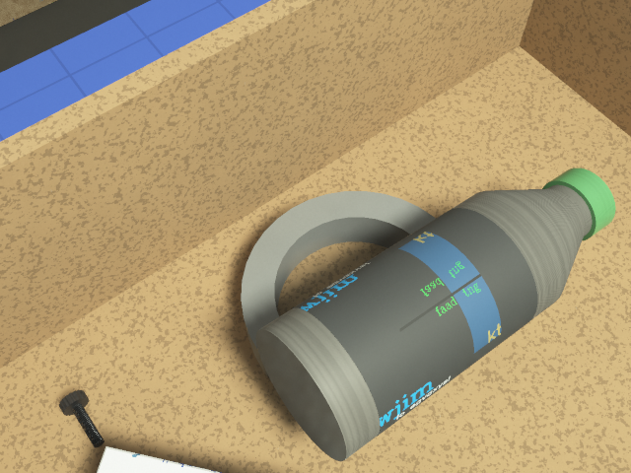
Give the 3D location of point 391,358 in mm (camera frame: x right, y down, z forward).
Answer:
(26, 42, 243)

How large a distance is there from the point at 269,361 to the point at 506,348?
0.123 metres

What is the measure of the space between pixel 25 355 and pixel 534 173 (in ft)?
0.893

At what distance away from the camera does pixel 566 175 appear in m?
0.310

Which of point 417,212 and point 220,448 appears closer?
point 220,448

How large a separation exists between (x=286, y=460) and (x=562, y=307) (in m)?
0.149

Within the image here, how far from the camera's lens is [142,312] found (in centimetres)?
34.2

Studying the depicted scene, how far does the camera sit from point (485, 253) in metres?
0.265

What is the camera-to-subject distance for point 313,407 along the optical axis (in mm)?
251

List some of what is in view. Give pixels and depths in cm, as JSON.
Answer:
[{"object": "bottle", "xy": [428, 307], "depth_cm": 25.2}]

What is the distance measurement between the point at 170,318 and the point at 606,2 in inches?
10.50

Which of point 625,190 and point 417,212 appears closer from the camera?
point 417,212

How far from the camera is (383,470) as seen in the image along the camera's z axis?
304 millimetres

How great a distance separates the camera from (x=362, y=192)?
1.137 feet

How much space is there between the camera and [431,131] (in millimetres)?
395

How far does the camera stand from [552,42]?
40.2 centimetres

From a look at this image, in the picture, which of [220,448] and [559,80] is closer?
[220,448]

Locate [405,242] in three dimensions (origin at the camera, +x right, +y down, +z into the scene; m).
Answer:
(0.035, 0.002, 0.276)
